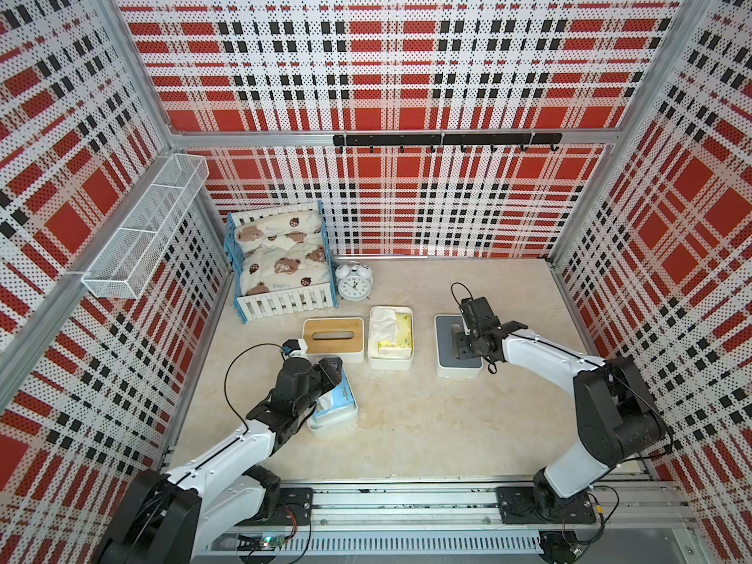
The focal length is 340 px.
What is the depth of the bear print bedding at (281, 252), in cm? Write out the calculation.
Edges: (275, 216), (287, 289)
True size ≈ 24.0 cm
Size in pixels = sqrt((287 - 275)^2 + (289 - 216)^2) = 74 px
Depth = focal length * true size / size in pixels = 340 * 24.0 / 74 = 110.3 cm
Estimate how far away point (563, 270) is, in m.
1.244
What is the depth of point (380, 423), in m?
0.871
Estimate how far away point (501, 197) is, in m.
1.102
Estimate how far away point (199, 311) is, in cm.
109.2
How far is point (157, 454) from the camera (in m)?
0.871
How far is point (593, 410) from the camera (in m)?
0.464
